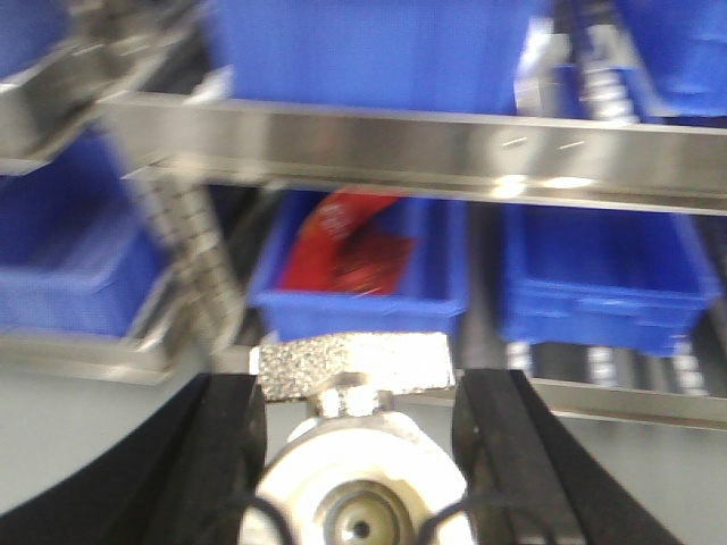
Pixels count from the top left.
[request] How far away does the spot at (x=634, y=282) sit from the point where this was shot, in cm?
[reply] 107.7 centimetres
[request] How far away does the spot at (x=184, y=399) sit from the point where this was shot, in cm?
[reply] 10.2 centimetres
[request] How far away does the spot at (x=468, y=35) sit from the point where this was shot, in cm?
[reply] 56.2 centimetres
[request] How far away does the spot at (x=249, y=354) sit from the point where this was shot, in cm?
[reply] 108.2 centimetres
[request] How far away does the spot at (x=426, y=358) sit from the point where this was shot, in cm?
[reply] 12.8 centimetres
[request] How far away does the spot at (x=489, y=168) sit from the point where this was shot, in cm?
[reply] 63.5 centimetres
